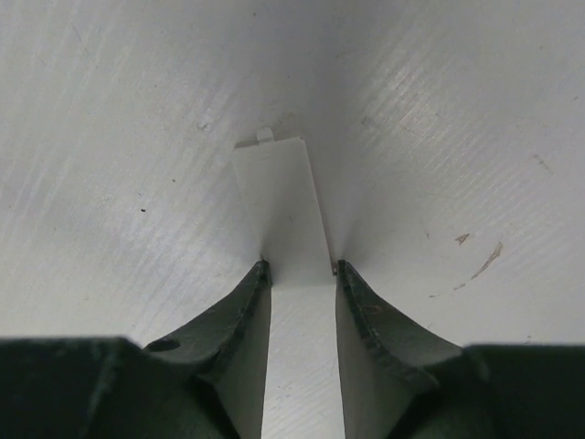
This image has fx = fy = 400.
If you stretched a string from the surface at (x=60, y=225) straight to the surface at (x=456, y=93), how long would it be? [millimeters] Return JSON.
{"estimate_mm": 138}
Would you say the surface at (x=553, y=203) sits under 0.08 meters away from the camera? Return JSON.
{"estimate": false}
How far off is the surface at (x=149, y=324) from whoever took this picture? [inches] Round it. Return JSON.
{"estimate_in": 7}
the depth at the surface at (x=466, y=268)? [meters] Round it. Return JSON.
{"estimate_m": 0.15}
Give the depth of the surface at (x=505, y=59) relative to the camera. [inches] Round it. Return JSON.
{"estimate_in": 4}
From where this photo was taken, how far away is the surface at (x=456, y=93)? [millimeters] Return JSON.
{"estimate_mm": 110}
